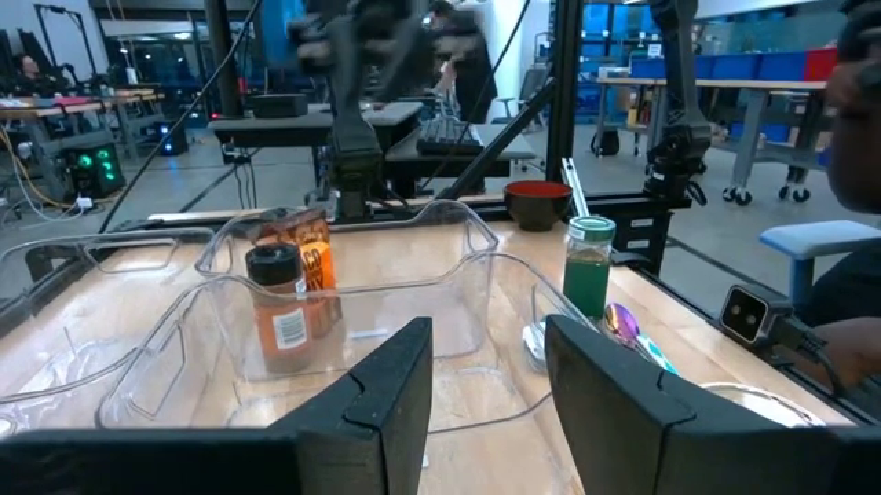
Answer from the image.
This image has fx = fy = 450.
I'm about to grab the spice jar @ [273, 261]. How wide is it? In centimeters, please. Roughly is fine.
4 cm
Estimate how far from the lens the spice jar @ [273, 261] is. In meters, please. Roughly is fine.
0.36 m
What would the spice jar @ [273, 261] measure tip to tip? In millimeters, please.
115 mm
